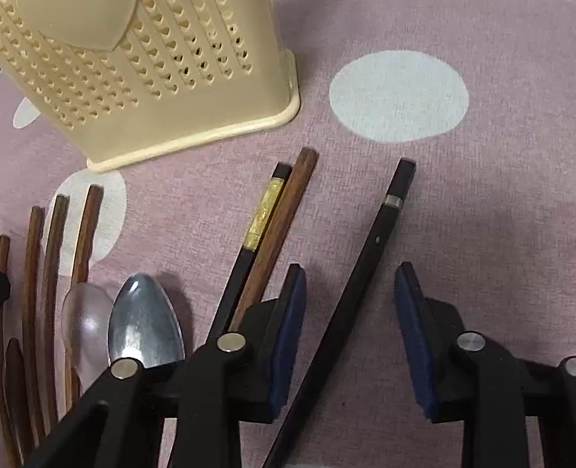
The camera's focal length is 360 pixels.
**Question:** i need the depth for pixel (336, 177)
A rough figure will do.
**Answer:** Somewhere near 15 cm.

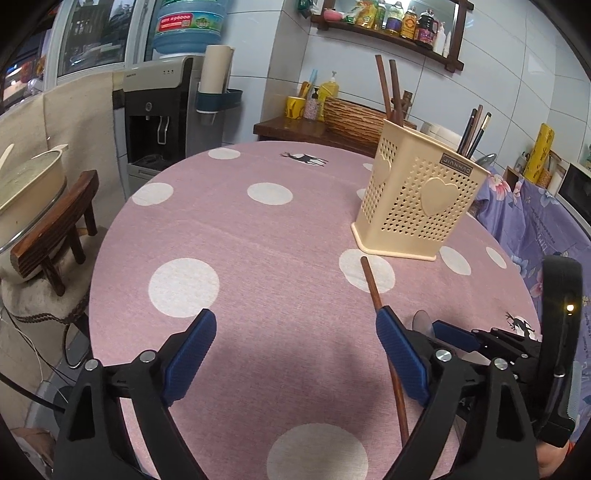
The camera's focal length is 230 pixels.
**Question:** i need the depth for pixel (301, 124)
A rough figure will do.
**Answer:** Somewhere near 84 cm.

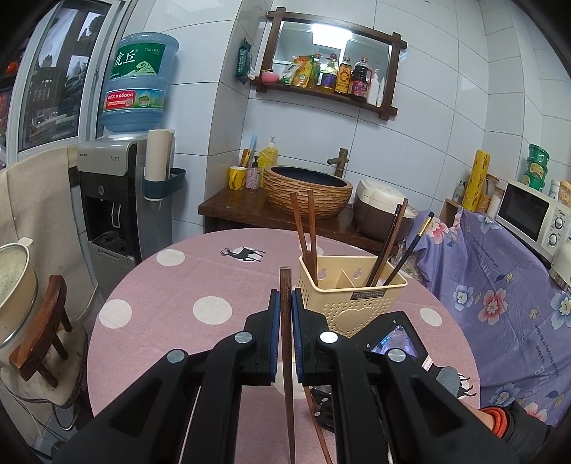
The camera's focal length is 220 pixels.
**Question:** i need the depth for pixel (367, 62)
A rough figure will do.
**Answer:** Somewhere near 78 cm.

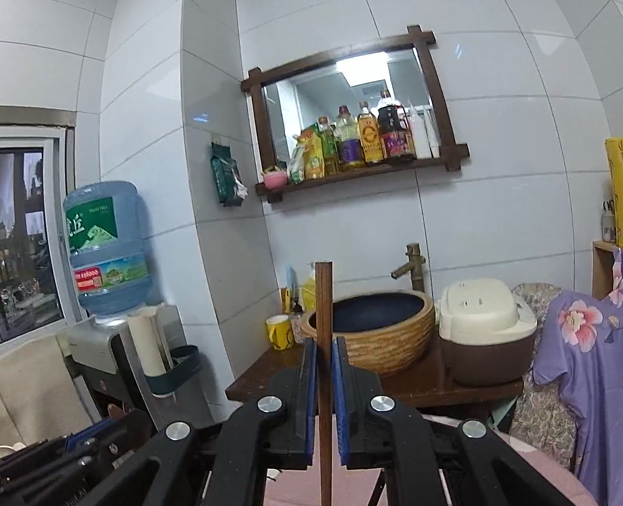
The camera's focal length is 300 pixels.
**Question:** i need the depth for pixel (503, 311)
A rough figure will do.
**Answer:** Somewhere near 50 cm.

